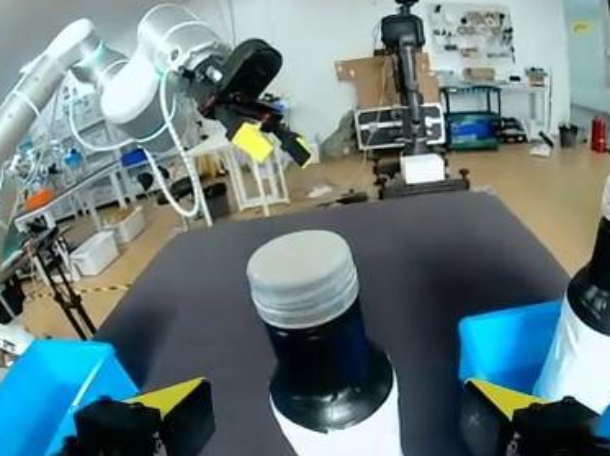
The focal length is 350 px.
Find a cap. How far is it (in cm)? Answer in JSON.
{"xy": [303, 283], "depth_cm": 11.4}
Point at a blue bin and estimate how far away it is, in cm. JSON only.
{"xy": [507, 357], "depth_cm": 27.5}
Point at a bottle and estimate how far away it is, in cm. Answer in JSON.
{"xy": [332, 384], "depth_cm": 13.5}
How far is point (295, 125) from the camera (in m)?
3.97
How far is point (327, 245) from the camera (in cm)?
12.7
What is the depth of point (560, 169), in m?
2.81
